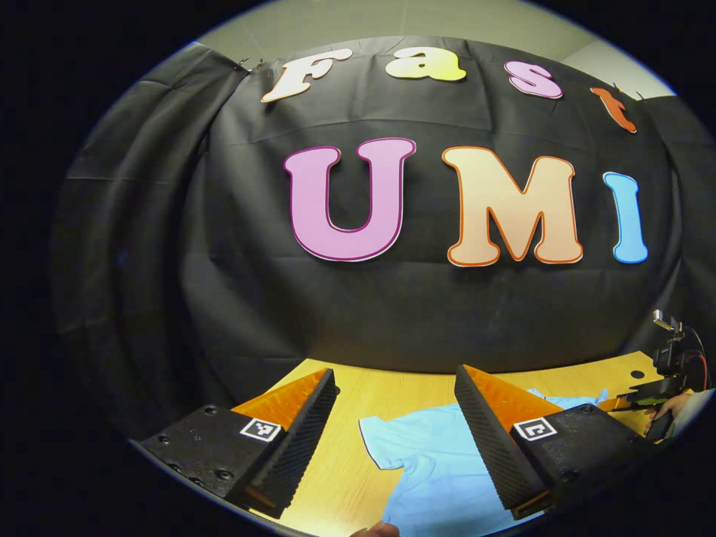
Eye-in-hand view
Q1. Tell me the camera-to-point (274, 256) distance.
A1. 0.565 m

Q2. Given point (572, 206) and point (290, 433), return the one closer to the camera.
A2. point (290, 433)

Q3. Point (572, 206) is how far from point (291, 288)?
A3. 0.696 m

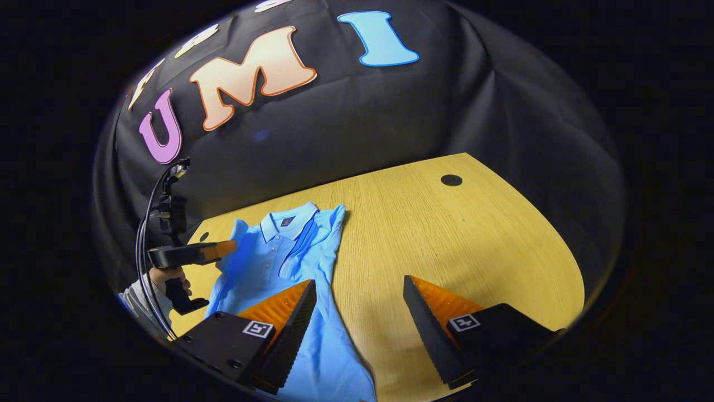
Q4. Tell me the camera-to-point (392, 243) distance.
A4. 0.303 m

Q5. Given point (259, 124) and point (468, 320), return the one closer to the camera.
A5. point (468, 320)

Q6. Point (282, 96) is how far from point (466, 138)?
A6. 0.586 m

